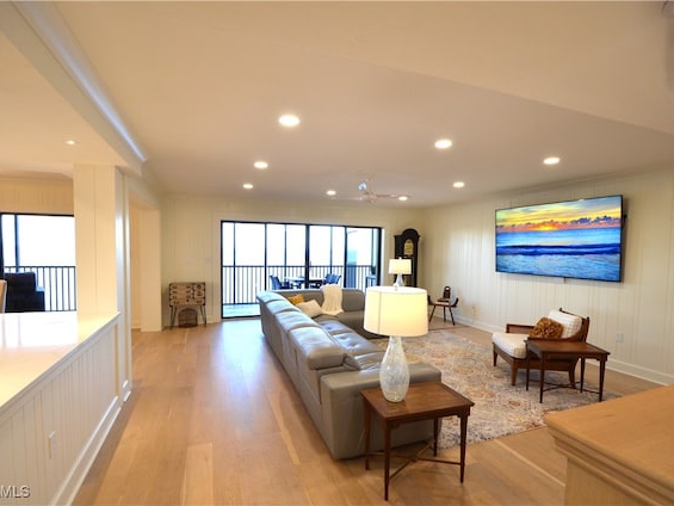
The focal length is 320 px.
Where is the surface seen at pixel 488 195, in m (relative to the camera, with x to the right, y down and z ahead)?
(2.61, -1.01, 5.58)

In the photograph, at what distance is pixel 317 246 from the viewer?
25.6 ft

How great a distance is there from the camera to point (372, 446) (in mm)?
2227

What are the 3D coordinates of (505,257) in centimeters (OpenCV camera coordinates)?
(279, 7, 537)

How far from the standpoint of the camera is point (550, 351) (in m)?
3.16

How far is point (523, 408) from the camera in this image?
3.01 m

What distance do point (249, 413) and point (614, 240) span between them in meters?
4.60

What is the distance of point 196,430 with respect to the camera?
253cm

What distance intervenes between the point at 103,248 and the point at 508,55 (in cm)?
311

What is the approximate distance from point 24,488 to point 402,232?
22.7ft

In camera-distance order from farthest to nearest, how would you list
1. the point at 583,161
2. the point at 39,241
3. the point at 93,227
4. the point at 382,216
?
the point at 382,216, the point at 39,241, the point at 583,161, the point at 93,227

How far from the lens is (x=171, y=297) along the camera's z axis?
18.2ft

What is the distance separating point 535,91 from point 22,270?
725cm

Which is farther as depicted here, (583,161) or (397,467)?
(583,161)

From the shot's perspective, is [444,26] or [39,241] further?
[39,241]

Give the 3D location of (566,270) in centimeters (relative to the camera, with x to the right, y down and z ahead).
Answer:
(316, 24, 448)

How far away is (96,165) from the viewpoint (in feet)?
8.64

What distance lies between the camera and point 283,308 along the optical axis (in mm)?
3873

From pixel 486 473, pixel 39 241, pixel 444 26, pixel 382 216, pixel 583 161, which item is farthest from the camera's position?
pixel 382 216

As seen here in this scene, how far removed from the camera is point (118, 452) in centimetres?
222

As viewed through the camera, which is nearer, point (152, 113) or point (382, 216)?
point (152, 113)

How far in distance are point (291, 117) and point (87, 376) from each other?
7.48 feet

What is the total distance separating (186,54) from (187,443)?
8.39ft
